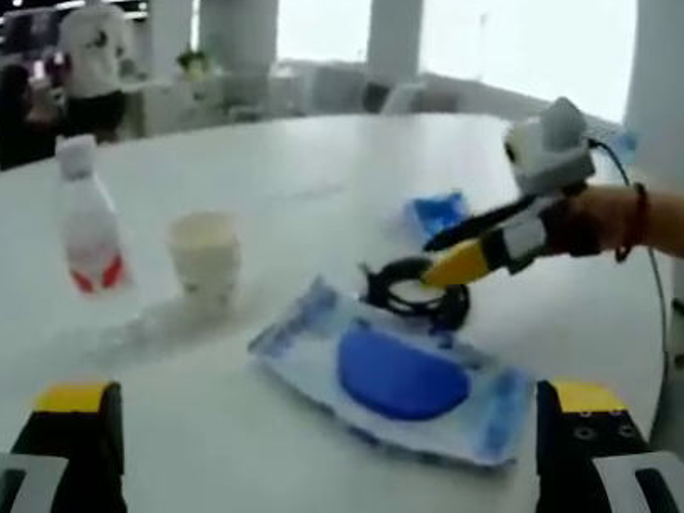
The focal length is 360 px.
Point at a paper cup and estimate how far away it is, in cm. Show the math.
Pixel: (202, 239)
Endpoints: (204, 212), (204, 312)
Span in pixels = 312 - 212 = 100 px
Actual span ≈ 9.1 cm
Distance from the camera = focal length × actual span / span in pixels = 360 × 9.1 / 100 = 32.8 cm
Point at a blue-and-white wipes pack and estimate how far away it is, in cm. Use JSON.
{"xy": [478, 436], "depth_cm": 20.1}
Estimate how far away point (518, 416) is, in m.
0.201
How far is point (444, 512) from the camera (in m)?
0.161
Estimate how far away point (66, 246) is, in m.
0.209
